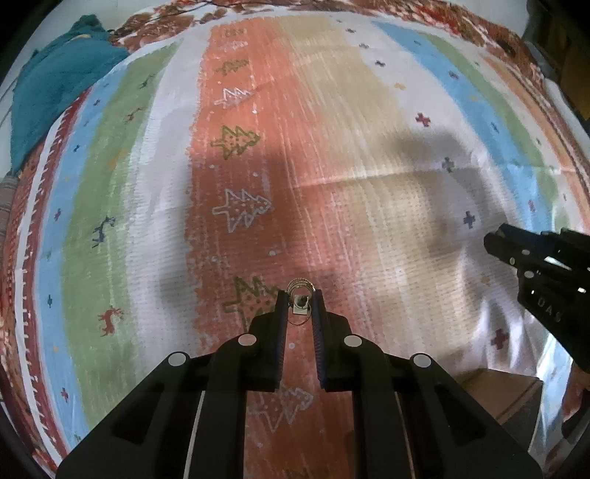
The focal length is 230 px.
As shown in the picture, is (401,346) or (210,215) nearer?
(401,346)

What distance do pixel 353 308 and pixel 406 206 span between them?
0.289 ft

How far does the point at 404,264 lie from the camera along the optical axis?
14.9cm

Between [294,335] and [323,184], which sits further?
[323,184]

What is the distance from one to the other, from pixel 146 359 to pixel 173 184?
0.460ft

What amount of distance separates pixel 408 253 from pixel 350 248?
0.04 m

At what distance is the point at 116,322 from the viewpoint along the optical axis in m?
0.13

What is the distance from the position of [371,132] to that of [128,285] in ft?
0.80

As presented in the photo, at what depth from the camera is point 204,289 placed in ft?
0.46

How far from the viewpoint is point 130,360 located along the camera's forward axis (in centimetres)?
12.3

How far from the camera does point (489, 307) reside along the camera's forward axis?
0.447 ft

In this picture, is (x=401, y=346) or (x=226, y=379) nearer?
(x=226, y=379)

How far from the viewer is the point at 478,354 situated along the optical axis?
0.13 metres

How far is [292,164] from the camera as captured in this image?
0.17 m

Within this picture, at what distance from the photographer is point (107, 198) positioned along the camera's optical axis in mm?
161

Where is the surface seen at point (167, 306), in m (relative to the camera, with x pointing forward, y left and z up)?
(0.135, 0.092, -0.044)

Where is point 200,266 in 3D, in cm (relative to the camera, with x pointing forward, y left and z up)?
(14.3, 6.7, -1.6)

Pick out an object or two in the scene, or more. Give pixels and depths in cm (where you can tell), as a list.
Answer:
- teal cloth (55, 88)
- striped cloth (369, 166): 17.0 cm
